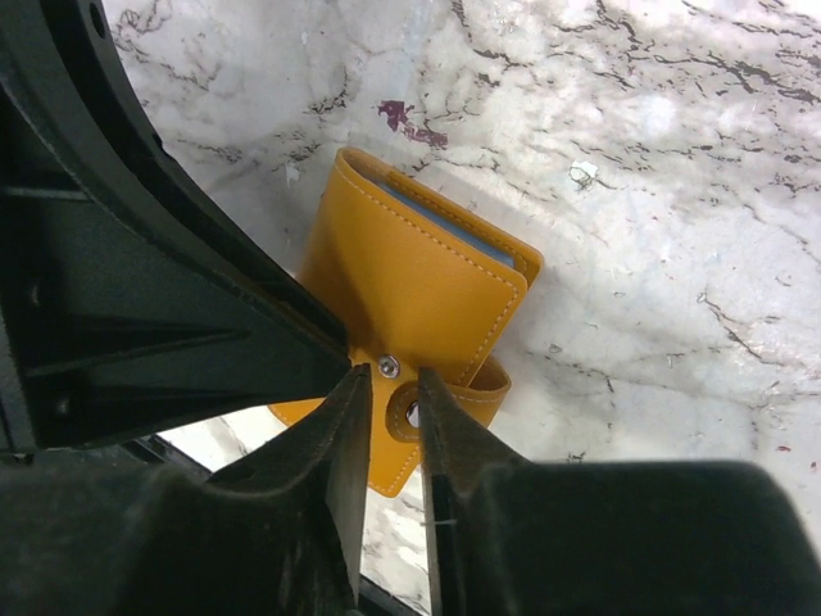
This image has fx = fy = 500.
Please report the distance between the lens and the card holder near (x=423, y=281).
a: 0.040 m
b: 0.300 m
c: 0.078 m
d: 0.153 m
-> d
What left-right shift would put the TCP in line with the card holder near (x=423, y=281)?
-> Right by 0.009 m
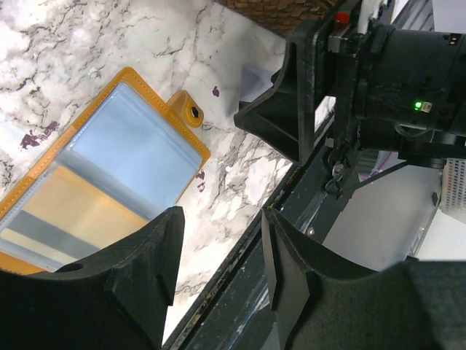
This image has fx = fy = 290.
Please report the distance between the lens and the card holder near (x=124, y=163).
a: 0.211 m
b: 1.004 m
c: 0.460 m
-> a
What left-right shift would put the TCP in line with the card holder near (x=124, y=163)?
a: right by 0.076 m
b: left by 0.076 m
-> b
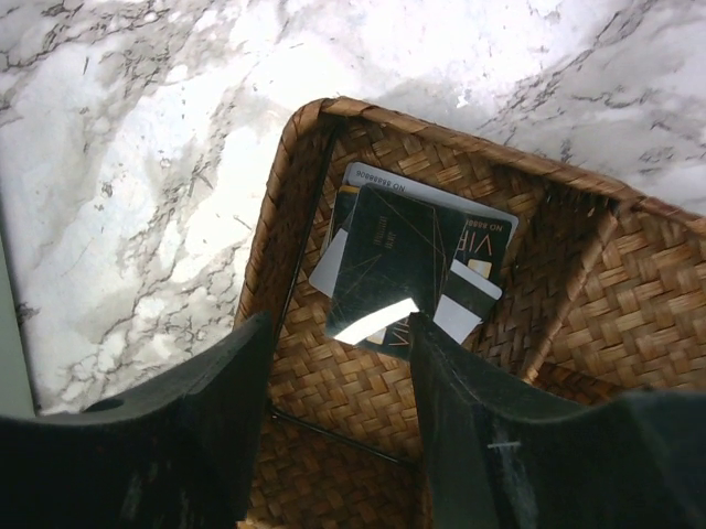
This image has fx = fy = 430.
Please report the distance between the lens and the woven tray near (x=599, y=314).
a: 0.431 m
b: 0.218 m
c: 0.851 m
-> b
What left-right shift would put the TCP in line with the woven tray near (x=599, y=314)?
a: right by 0.130 m
b: left by 0.130 m
-> a
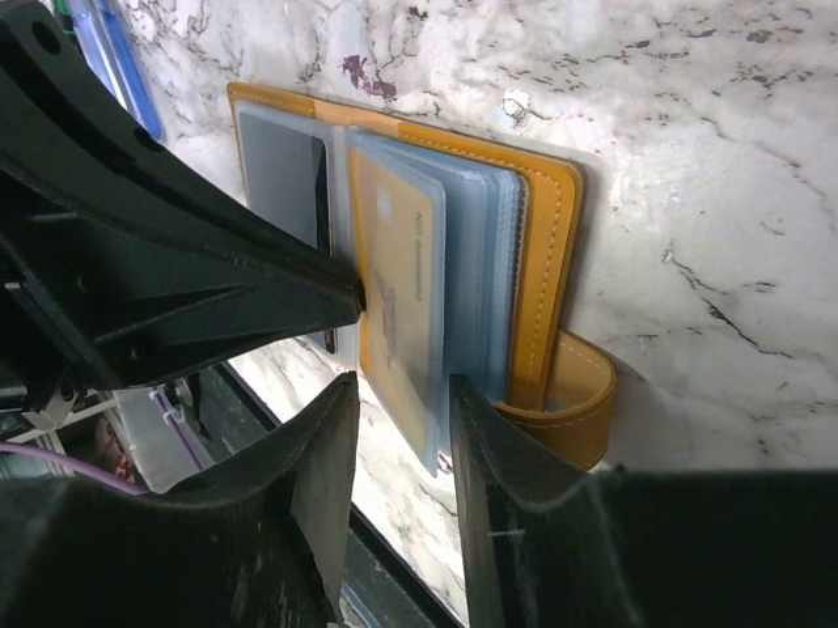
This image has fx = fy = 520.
Please report the distance between the lens and the card holder near (x=559, y=378).
a: 0.630 m
b: 0.225 m
c: 0.134 m
d: 0.376 m
-> c
What left-right shift would put the TCP in line with the card holder near (x=559, y=378)?
a: left by 0.041 m
b: right by 0.041 m
-> b
